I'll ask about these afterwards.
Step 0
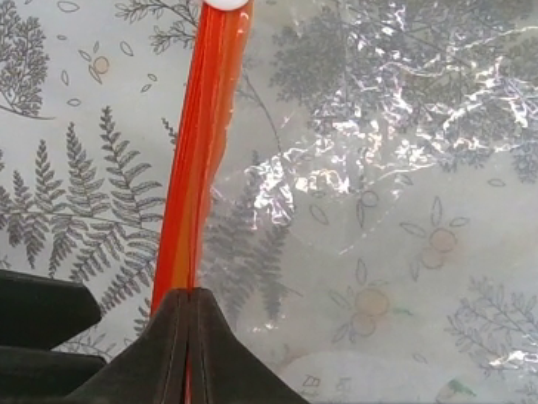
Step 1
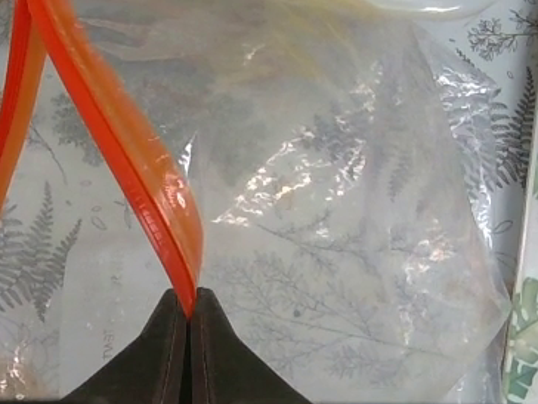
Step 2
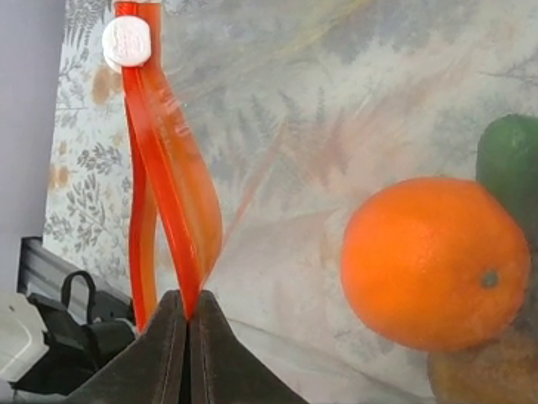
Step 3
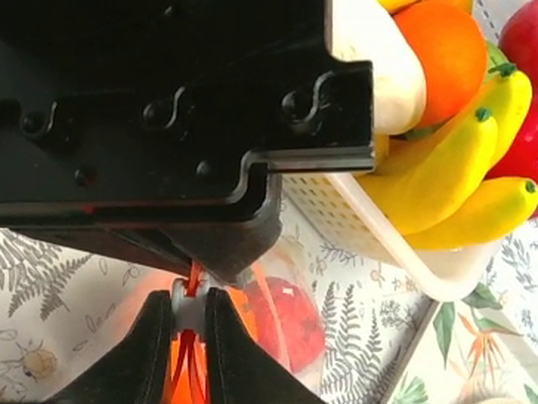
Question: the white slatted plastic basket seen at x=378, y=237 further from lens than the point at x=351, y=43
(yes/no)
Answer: Yes

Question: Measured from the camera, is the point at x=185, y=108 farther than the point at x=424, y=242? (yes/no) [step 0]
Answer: No

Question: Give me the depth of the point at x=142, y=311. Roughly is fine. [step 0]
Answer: 26 centimetres

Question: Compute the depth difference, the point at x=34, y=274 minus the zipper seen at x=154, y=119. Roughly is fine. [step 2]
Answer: 66 centimetres

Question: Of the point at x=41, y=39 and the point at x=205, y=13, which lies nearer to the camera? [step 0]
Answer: The point at x=205, y=13

